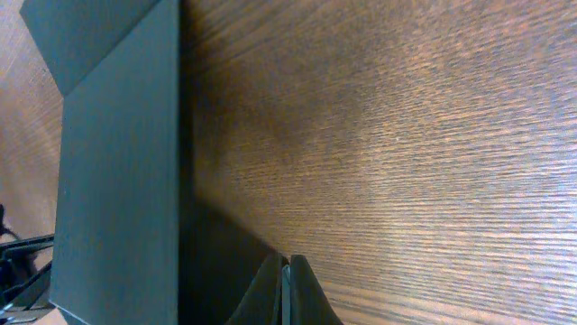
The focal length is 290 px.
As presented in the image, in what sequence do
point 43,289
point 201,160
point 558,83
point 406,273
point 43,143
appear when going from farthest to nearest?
point 43,143, point 43,289, point 201,160, point 406,273, point 558,83

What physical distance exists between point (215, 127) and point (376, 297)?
0.424 ft

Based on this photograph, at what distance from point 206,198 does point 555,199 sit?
0.18 m

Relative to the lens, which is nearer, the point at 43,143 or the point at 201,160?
the point at 201,160

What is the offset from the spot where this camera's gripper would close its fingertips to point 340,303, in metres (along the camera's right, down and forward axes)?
(0.032, 0.048, 0.075)

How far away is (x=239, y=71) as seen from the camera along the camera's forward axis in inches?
5.88

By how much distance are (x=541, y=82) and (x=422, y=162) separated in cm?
4.3

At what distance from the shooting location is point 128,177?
6.47 inches

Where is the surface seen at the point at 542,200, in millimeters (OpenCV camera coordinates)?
(86, 13, 98)

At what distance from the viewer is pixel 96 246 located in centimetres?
18.5

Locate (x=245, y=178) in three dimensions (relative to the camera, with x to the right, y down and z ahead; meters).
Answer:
(-0.024, 0.010, 0.176)

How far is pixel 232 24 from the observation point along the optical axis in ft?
0.47

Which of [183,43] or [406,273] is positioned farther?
[183,43]

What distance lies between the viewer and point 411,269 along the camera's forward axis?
13.5 centimetres

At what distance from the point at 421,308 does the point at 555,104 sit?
0.10 m

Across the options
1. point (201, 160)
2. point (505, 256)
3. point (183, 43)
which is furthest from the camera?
point (201, 160)

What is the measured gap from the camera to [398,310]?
0.15m

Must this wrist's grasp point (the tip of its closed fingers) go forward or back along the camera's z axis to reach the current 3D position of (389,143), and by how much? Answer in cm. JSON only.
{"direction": "forward", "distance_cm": 2.5}

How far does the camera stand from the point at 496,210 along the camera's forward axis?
0.11 metres

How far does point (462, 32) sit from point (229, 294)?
229 millimetres

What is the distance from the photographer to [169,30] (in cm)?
14.8

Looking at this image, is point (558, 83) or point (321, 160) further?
point (321, 160)

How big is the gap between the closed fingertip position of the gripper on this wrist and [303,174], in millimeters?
63

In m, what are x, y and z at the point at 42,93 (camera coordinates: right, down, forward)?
(-0.255, -0.071, 0.304)

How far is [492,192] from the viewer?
10.5cm

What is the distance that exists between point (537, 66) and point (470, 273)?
83 mm

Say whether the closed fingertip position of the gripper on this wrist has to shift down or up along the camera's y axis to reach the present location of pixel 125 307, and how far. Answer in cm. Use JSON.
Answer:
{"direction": "down", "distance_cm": 4.1}
